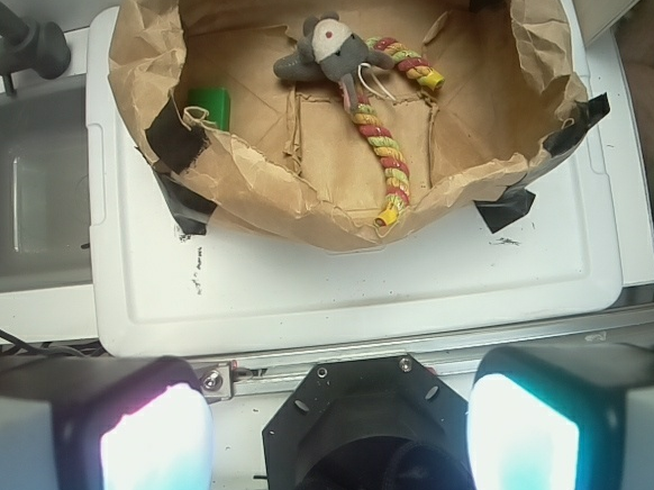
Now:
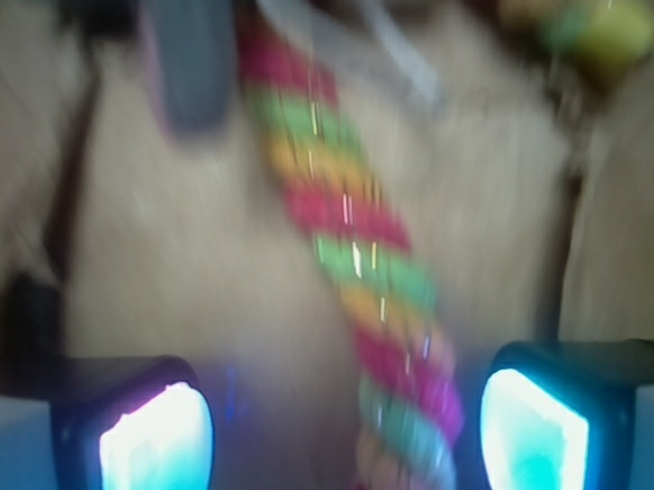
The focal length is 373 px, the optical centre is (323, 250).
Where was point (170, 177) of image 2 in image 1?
[323, 128]
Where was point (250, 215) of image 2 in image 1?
[347, 136]
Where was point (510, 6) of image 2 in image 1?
[409, 75]
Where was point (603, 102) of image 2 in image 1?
[438, 96]
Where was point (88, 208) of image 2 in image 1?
[300, 139]
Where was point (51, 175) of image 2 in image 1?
[286, 131]
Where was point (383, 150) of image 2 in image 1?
[381, 116]
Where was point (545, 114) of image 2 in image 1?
[422, 101]
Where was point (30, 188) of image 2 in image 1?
[280, 135]
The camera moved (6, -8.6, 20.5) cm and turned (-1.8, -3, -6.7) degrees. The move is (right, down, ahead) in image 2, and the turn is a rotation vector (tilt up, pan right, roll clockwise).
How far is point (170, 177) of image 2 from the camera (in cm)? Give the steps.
Match in image 1: (323, 128)
Lens distortion: small
Without the rotation = (323, 128) rotated by (1.8, 3, 6.7) degrees = (358, 117)
Disparity in x = 358 - 170 = 188 px
Pixels from centre = 358 - 323 = 35 px
Depth = (focal length * move right - pixels from centre * move ahead) / disparity = (373 * 6 - 35 * 20.5) / 188 = (2238 - 717.5) / 188 = 1520.5 / 188 = 8.1 cm
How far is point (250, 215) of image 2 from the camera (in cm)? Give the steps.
Match in image 1: (347, 136)
Lens distortion: small
Without the rotation = (347, 136) rotated by (1.8, 3, 6.7) degrees = (381, 127)
Disparity in x = 381 - 250 = 131 px
Pixels from centre = 381 - 323 = 58 px
Depth = (focal length * move right - pixels from centre * move ahead) / disparity = (373 * 6 - 58 * 20.5) / 131 = (2238 - 1189) / 131 = 1049 / 131 = 8.0 cm
